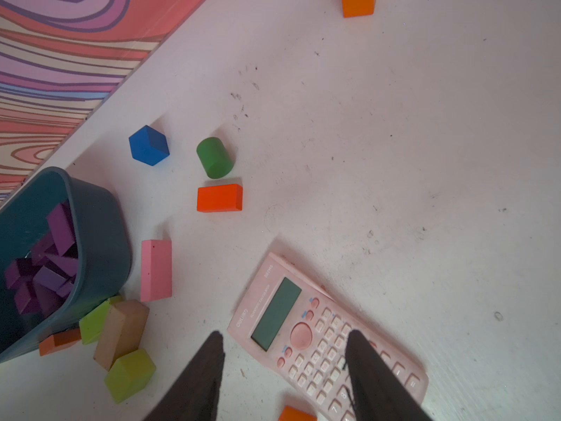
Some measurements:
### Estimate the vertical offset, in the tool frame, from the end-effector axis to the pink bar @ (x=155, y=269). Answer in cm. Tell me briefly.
Move the gripper 8cm down.

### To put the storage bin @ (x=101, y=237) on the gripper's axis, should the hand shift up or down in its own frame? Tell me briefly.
Shift down.

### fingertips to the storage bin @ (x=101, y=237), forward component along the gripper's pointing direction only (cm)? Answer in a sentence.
The approach-axis offset between the TCP and the storage bin @ (x=101, y=237) is 16cm.

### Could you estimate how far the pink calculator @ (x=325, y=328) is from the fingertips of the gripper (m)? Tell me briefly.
The pink calculator @ (x=325, y=328) sits 0.12m from the gripper's fingertips.

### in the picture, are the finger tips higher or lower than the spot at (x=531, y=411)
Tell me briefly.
The finger tips are higher in the picture.

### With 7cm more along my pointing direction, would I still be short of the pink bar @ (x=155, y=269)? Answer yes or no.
Yes.

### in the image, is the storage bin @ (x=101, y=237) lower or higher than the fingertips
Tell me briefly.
The storage bin @ (x=101, y=237) is higher in the image.

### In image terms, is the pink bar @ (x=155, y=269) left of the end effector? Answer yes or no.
Yes.

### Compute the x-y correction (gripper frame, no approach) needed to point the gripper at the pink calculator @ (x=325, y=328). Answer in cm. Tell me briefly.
It's 3cm right and 8cm down.

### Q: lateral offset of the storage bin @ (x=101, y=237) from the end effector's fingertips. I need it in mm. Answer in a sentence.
The horizontal offset in the image from the tool tip to the storage bin @ (x=101, y=237) is 211mm left.

